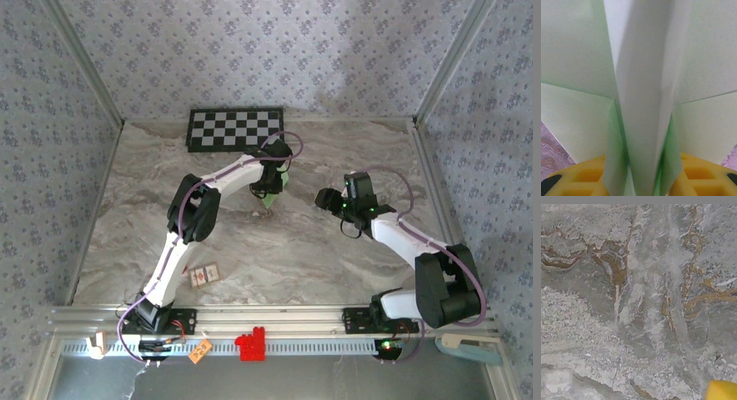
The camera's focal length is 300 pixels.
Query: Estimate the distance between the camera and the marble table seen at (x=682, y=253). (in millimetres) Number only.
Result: 166
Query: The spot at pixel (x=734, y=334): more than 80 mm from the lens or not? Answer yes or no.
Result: yes
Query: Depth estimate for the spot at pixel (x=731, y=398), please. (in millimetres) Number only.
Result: 82
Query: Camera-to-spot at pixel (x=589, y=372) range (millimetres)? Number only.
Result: 189
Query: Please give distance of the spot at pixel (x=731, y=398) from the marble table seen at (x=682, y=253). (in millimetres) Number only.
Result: 99
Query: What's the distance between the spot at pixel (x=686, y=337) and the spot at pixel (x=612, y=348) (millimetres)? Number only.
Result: 46
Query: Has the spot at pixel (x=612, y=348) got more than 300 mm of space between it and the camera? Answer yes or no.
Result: no
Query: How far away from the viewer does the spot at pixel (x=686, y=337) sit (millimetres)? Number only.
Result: 163
